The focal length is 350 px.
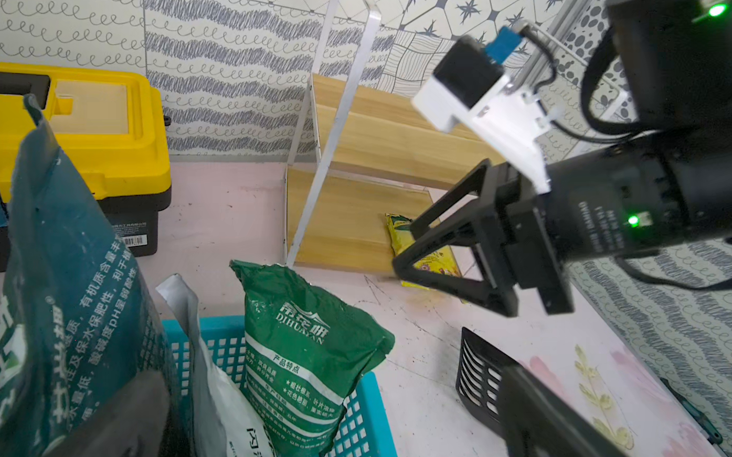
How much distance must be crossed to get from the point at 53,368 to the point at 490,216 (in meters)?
0.20

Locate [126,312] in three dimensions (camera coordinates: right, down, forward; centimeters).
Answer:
(-12.4, 4.0, 17.6)

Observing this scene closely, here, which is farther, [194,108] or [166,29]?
[194,108]

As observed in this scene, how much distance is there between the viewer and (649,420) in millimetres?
608

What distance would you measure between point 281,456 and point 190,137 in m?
0.49

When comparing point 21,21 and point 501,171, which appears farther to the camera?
point 21,21

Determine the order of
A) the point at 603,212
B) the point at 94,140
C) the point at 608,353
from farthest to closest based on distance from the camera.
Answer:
1. the point at 608,353
2. the point at 94,140
3. the point at 603,212

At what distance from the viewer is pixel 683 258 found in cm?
68.0

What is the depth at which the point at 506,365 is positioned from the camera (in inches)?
21.50

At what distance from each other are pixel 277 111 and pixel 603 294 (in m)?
0.75

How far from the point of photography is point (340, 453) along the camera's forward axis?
0.37 m

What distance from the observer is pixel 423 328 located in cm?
55.5

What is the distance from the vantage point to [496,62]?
0.623 ft

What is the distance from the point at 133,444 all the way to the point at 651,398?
2.557 ft

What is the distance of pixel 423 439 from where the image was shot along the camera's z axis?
456 millimetres

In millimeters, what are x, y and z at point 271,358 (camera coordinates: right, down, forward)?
(-79, 98, 294)

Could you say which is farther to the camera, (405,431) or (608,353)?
(608,353)

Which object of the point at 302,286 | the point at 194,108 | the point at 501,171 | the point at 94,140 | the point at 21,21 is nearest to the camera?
the point at 501,171

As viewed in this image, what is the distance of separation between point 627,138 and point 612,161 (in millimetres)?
23

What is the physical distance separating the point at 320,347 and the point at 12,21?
1.742ft

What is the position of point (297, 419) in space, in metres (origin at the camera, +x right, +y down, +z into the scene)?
(-0.058, 0.145, 0.301)

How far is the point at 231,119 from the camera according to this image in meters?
0.61

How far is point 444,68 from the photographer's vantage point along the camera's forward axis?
0.640 feet
